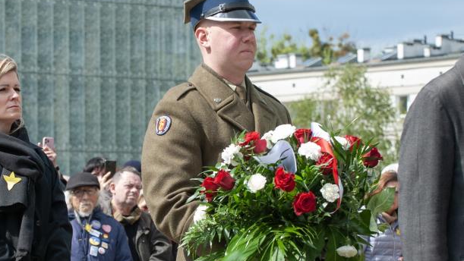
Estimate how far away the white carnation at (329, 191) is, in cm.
637.4
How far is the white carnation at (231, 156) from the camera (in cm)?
663.8
